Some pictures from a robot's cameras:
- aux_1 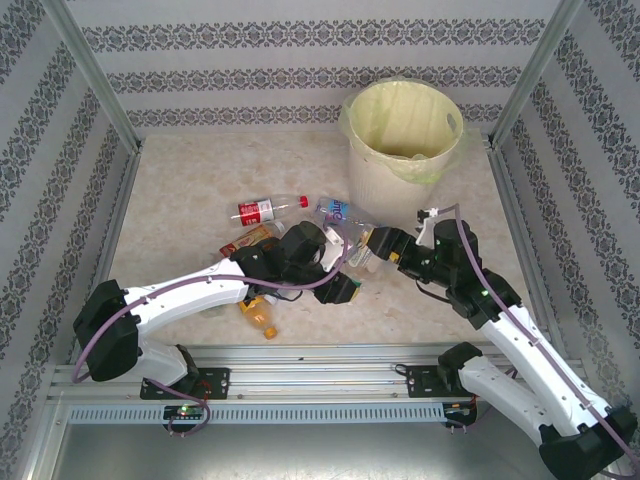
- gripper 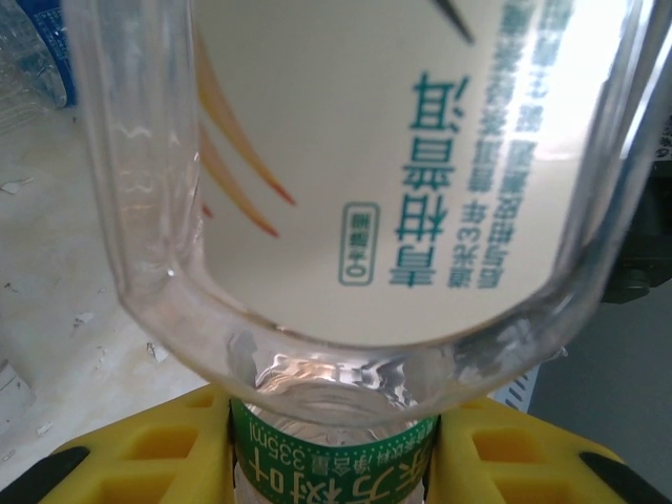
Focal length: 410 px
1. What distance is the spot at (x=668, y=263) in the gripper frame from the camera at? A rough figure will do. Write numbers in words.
Twenty-five centimetres
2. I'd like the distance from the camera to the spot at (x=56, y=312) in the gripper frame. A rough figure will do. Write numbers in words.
Twenty-one centimetres
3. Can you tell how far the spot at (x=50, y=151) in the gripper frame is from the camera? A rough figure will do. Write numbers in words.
Twenty-three centimetres
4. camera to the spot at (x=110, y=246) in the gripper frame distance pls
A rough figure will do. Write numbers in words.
Twenty-two centimetres
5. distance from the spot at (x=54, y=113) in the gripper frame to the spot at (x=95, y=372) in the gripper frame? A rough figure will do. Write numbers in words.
Fifteen centimetres
